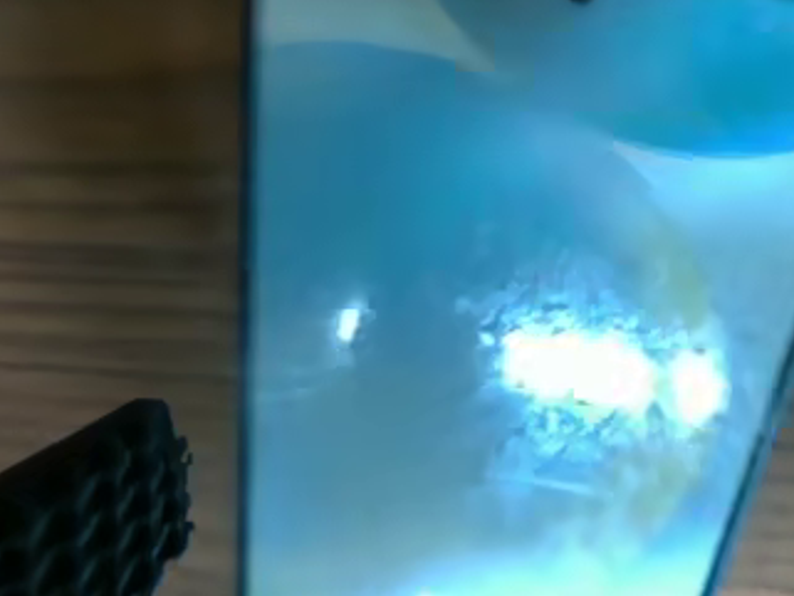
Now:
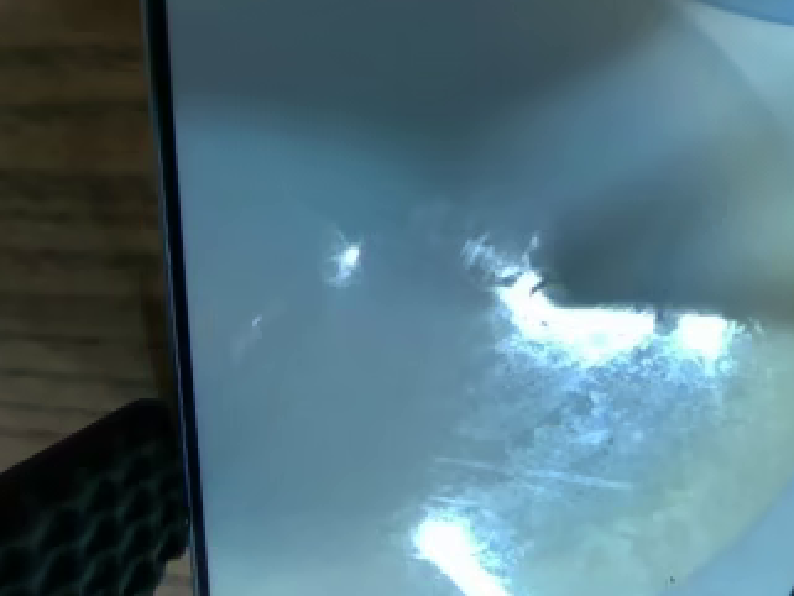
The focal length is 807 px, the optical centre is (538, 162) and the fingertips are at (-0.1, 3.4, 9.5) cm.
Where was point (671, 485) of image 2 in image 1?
[608, 485]
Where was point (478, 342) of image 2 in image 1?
[464, 375]
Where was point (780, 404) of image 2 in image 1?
[687, 421]
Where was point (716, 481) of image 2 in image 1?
[641, 481]
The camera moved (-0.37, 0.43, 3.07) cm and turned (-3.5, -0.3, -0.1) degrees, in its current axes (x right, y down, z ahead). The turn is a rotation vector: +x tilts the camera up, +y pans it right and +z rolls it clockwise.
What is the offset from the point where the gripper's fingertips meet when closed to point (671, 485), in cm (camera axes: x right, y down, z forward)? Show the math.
Same point in image 1: (608, 485)
Lens distortion: small
With the camera's turn undone = (608, 485) rotated by (3.5, 0.3, 0.1) degrees = (610, 429)
Parallax in x = 610 - 671 = -61 px
Pixels from centre = 610 - 538 = 72 px
Depth = (focal length × move right - pixels from centre × move ahead) / parallax = (807 × (-0.37) - 72 × 3.07) / (-61) = (-298.59 - 221.04) / (-61) = -519.63 / (-61) = 8.5 cm
Right of the camera = (x - centre x) × depth / focal length = (671 - 538) × 8.5 / 807 = 1.4 cm
Down from the camera = (y - centre y) × depth / focal length = (485 - 162) × 8.5 / 807 = 3.4 cm
From the fingertips = (right, down, depth) - fingertips = (1.4, 3.4, 8.5) - (-0.1, 3.4, 9.5) = (1.5, 0.0, -1.0) cm
Between the fingers? yes
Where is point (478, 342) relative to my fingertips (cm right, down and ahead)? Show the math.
Same point in image 1: (464, 375)
Lens distortion: small
With the camera's turn undone = (464, 375) rotated by (3.5, 0.3, 0.1) degrees = (469, 323)
Parallax in y = 323 - 342 = -19 px
Pixels from centre = 323 - 162 = 161 px
Depth = (focal length × move down - pixels from centre × move ahead) / parallax = (807 × 0.43 - 161 × 3.07) / (-19) = (347.01 - 494.27) / (-19) = -147.26 / (-19) = 7.8 cm
Right of the camera = (x - centre x) × depth / focal length = (478 - 538) × 7.8 / 807 = -0.6 cm
Down from the camera = (y - centre y) × depth / focal length = (342 - 162) × 7.8 / 807 = 1.7 cm
From the fingertips = (right, down, depth) - fingertips = (-0.6, 1.7, 7.8) - (-0.1, 3.4, 9.5) = (-0.5, -1.7, -1.7) cm
Between the fingers? no
